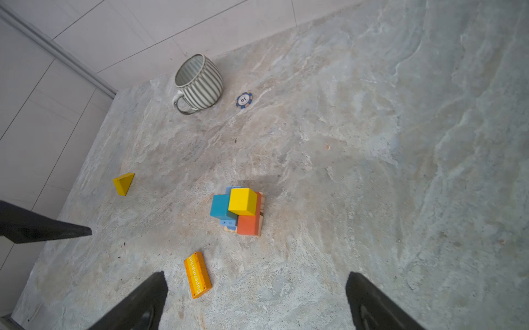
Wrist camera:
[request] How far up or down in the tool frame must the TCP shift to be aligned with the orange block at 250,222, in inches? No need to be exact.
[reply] 4 inches down
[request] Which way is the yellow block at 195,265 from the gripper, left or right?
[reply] left
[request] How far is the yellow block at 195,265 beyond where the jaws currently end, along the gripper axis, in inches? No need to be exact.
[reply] 6 inches
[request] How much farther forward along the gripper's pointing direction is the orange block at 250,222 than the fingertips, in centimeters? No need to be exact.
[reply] 15 centimeters
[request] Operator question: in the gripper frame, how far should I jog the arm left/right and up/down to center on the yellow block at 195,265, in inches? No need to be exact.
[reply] 4 inches to the left, 7 inches down
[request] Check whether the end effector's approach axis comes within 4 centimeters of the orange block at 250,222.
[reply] nope
